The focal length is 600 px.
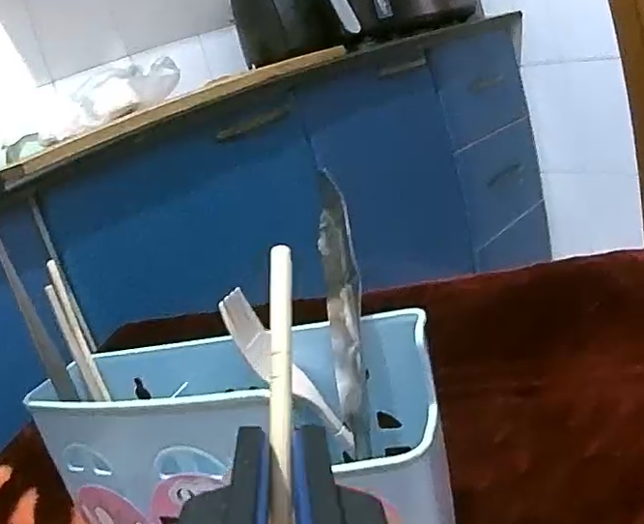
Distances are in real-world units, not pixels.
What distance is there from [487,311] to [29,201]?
22.81 inches

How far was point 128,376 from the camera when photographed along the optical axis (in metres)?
0.30

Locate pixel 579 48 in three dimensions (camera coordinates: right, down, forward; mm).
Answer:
(650, -534, 1315)

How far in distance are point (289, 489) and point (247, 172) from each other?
2.761 ft

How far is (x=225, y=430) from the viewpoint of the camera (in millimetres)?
217

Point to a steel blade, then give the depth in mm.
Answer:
[339,290], 253 mm

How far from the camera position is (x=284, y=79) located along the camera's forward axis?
94.5cm

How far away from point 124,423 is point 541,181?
60.18 inches

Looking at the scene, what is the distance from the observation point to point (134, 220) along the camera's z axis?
2.642 feet

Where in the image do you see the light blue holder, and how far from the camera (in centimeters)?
[178,445], 22.7 centimeters

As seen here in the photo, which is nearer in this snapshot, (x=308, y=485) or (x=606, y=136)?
(x=308, y=485)

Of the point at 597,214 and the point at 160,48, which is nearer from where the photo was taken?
the point at 160,48

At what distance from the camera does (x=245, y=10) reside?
1.24 metres

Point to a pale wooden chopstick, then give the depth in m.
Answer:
[281,338], 0.131 m

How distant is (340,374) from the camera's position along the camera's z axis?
0.26 m

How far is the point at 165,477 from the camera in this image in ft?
0.77

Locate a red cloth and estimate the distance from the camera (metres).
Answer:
(612, 445), 0.277 metres

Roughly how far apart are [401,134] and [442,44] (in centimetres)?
25.9

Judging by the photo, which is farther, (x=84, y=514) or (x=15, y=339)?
(x=15, y=339)

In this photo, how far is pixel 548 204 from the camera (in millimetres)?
1583

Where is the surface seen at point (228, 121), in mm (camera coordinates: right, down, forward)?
(-142, -218, 890)
